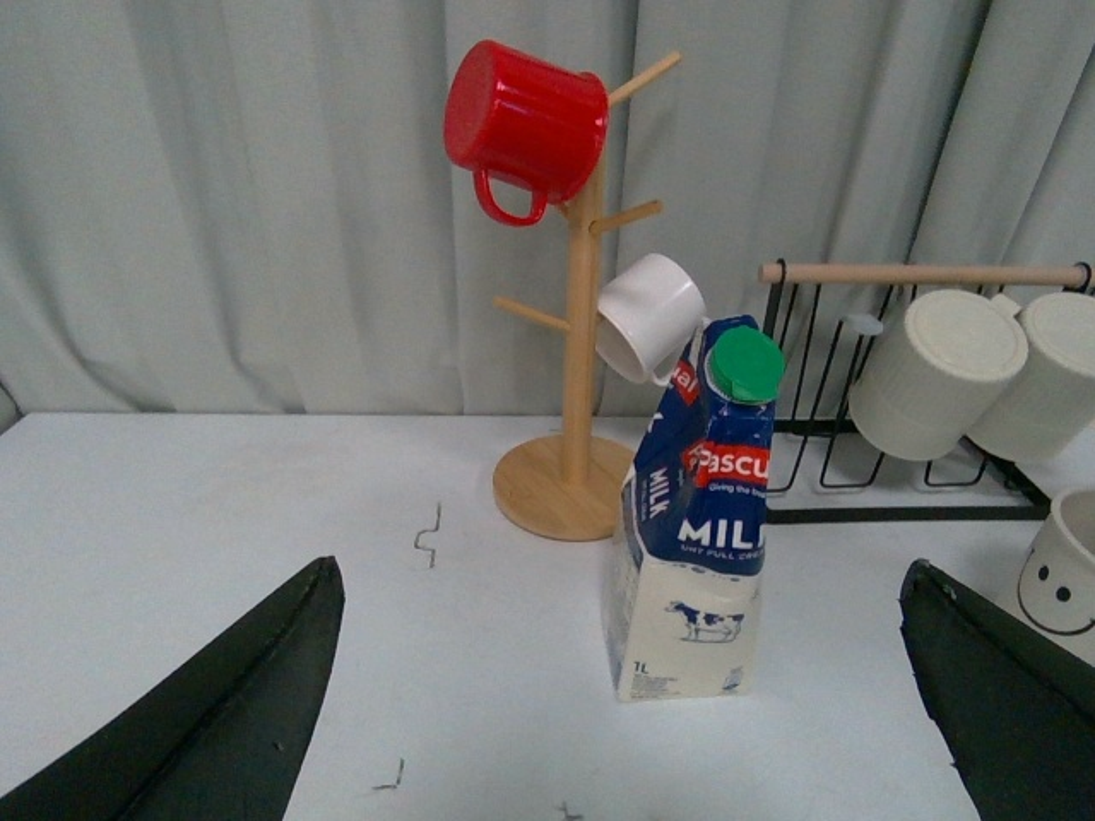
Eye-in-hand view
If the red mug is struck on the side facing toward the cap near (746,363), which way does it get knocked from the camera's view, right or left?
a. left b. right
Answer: a.
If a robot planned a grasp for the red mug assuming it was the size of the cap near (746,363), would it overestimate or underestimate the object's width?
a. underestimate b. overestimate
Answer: a.
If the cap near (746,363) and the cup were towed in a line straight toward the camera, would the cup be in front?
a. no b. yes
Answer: a.
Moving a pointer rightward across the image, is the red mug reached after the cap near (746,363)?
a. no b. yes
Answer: a.
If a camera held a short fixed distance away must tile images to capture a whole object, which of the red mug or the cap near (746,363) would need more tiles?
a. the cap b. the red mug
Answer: b.
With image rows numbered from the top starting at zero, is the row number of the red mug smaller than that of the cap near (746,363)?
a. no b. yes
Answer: b.
